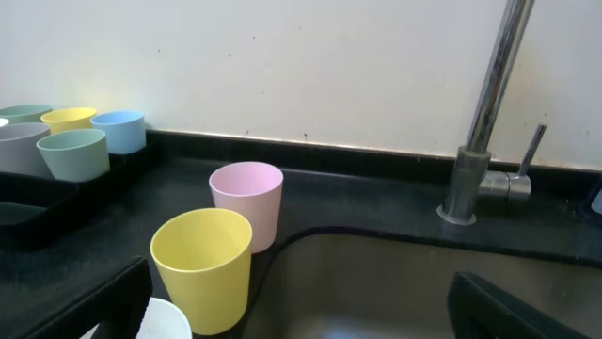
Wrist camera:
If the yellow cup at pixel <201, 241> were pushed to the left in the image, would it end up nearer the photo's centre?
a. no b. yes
a
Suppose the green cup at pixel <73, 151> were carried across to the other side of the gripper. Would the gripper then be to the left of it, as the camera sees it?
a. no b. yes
b
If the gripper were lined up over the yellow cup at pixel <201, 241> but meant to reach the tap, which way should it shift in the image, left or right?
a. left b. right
b
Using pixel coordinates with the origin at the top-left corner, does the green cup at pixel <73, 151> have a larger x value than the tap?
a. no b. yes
a
